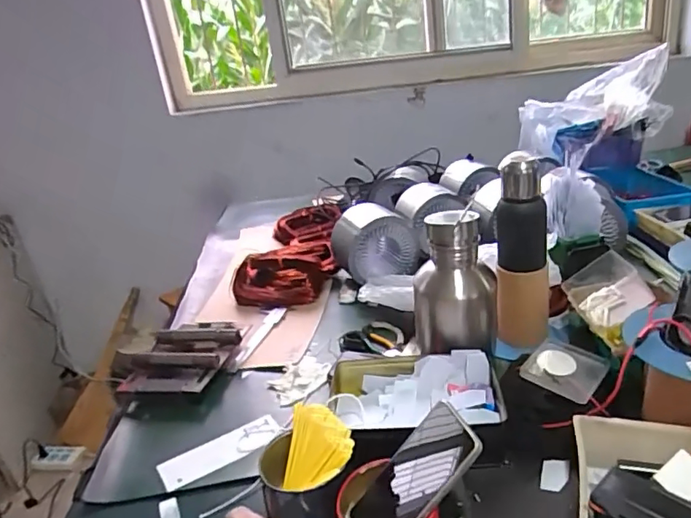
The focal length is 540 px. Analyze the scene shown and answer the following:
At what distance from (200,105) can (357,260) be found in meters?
1.311

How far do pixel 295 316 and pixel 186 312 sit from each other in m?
0.218

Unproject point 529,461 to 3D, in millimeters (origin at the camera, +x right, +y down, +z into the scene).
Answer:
(228, 250, 644)

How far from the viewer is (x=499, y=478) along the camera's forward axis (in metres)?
0.632

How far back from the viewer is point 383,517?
57.5 cm

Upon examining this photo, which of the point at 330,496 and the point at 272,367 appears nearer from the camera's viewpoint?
the point at 330,496

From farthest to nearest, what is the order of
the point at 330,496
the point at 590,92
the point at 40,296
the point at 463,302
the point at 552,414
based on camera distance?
the point at 40,296, the point at 590,92, the point at 463,302, the point at 552,414, the point at 330,496

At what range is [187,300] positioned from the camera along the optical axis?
115.8 cm

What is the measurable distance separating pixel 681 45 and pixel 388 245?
6.137ft

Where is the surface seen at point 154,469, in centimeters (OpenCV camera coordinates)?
(-23.9, 26.8, 71.6)

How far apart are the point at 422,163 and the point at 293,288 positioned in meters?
0.531

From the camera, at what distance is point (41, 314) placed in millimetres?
2188

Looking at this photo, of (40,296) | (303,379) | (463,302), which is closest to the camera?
(463,302)

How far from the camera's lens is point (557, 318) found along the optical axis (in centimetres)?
91.9

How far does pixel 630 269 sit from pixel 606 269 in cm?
3.7

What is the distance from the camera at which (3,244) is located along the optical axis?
2010 millimetres

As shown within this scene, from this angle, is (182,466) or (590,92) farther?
(590,92)

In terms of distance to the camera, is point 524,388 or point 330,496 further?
point 524,388

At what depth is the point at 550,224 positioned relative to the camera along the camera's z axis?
0.967 m

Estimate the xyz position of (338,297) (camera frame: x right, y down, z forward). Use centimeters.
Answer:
(-1.1, 7.8, 110.5)

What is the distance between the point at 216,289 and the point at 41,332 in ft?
4.271

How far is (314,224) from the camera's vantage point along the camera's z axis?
4.762ft

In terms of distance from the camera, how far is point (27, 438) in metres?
1.968
